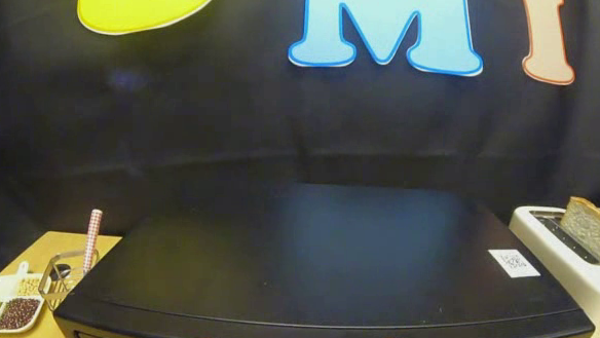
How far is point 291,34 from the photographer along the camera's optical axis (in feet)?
1.675

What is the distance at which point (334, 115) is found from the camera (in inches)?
21.81

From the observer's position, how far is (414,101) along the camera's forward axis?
55.3 centimetres

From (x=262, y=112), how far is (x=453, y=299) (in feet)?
1.496

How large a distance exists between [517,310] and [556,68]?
0.700 metres

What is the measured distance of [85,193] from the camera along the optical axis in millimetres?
562

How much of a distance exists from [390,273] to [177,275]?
13.2 cm

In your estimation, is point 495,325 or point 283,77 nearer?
point 495,325

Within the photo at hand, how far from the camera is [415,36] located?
520mm

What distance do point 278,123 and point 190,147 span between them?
15.9 cm

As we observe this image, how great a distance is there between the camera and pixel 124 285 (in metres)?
0.166

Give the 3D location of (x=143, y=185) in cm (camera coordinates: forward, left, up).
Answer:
(56.7, 29.1, -2.7)

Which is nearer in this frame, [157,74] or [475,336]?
[475,336]

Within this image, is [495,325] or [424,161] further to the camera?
[424,161]

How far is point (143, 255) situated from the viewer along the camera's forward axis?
0.202 m

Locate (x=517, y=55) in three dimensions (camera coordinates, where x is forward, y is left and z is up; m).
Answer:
(0.533, -0.438, 0.286)

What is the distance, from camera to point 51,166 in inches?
21.16

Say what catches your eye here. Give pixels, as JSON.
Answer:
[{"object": "clear glass container", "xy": [63, 274]}, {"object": "checked stick", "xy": [91, 238]}, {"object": "white divided dish", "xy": [6, 309]}]
